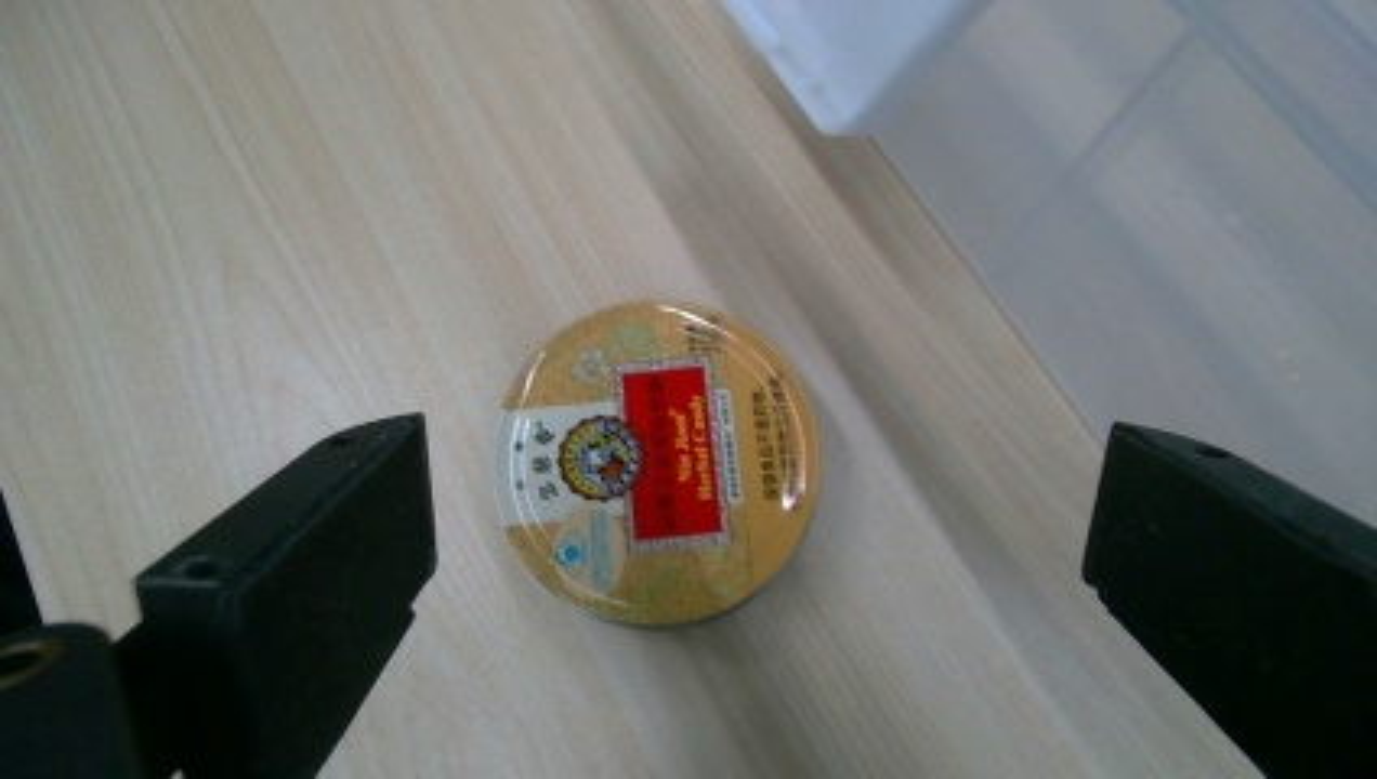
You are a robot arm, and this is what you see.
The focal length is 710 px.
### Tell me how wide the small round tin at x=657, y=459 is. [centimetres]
6.7 centimetres

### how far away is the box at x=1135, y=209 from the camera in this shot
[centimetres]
18.9 centimetres

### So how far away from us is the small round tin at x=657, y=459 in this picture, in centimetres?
14.8 centimetres

